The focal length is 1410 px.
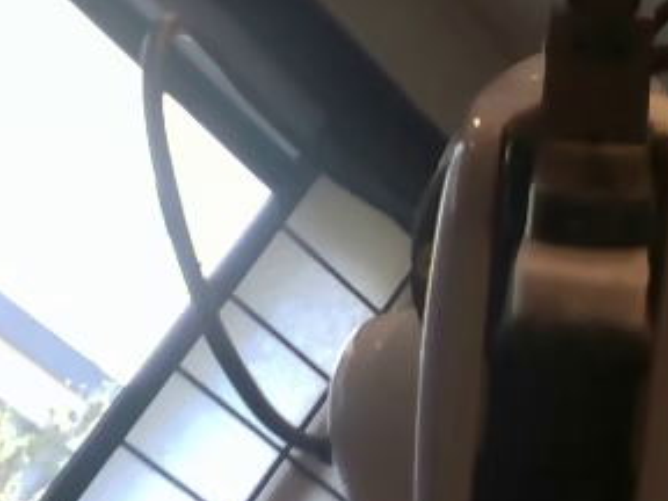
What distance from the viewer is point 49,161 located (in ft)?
9.76

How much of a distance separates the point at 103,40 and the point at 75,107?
15.0 centimetres

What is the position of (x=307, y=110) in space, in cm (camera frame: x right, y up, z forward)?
(-5.5, 29.3, 302.1)

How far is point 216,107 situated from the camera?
10.262 ft

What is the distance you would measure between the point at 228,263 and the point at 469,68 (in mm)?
683

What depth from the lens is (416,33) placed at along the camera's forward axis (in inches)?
122.29

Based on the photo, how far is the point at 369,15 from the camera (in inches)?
120.61

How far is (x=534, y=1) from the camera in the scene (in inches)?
116.92

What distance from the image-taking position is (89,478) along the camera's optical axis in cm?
276.6

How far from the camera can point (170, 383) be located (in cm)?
281.8

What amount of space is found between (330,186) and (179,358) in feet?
1.97

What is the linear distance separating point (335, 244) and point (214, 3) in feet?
1.98

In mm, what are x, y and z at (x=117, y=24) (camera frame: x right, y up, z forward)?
(-440, 457, 2985)

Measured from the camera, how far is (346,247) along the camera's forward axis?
3.23m

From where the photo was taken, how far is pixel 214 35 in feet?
9.70

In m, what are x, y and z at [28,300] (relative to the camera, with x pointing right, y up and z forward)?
(-0.627, -0.105, 2.962)

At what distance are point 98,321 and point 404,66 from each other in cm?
85.0
